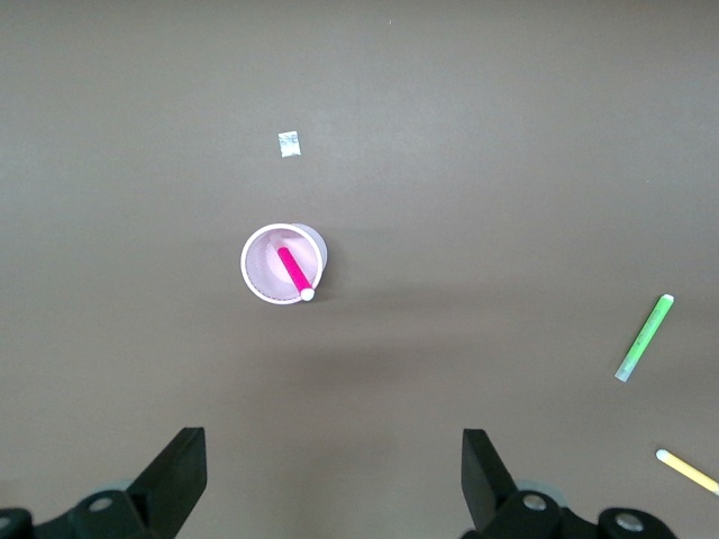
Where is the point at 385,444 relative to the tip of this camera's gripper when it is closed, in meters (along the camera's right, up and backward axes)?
(0.043, -0.181, -0.458)

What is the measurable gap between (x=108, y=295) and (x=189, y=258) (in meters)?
0.126

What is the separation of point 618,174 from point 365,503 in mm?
575

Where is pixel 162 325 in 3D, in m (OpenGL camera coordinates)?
(-0.276, -0.070, -0.597)

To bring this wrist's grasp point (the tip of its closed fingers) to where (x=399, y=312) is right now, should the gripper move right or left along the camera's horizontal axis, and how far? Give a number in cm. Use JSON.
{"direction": "right", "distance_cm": 5.9}

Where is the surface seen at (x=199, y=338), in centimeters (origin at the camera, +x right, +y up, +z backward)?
(-22.6, -8.9, -60.0)

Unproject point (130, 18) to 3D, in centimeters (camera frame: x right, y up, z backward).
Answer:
(-28.7, 31.6, -53.3)

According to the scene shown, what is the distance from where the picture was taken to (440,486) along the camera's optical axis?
0.633 meters

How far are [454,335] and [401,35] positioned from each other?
1.282ft

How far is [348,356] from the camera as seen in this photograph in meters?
0.602

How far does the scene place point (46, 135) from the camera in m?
0.556

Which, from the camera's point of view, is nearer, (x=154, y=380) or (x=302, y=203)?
(x=302, y=203)

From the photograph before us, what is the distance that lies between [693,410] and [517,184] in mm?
410

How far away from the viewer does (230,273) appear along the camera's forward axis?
58.4 centimetres

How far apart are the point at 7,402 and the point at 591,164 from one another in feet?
2.839

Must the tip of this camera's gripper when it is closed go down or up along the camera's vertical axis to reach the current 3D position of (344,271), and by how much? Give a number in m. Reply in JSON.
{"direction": "up", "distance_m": 0.067}

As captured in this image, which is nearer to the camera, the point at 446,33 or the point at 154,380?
the point at 446,33

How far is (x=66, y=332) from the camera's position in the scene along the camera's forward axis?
0.599 meters

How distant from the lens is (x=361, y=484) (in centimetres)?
63.3

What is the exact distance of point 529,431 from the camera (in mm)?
617

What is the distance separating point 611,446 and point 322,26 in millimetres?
691

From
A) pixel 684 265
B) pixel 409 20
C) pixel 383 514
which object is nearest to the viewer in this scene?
pixel 409 20

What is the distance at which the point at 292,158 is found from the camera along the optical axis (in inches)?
22.01

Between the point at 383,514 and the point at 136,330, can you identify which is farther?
the point at 383,514

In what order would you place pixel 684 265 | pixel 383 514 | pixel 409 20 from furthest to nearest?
pixel 383 514, pixel 684 265, pixel 409 20

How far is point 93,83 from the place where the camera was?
54.6 cm

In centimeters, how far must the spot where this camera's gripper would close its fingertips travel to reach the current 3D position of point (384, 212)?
43.1
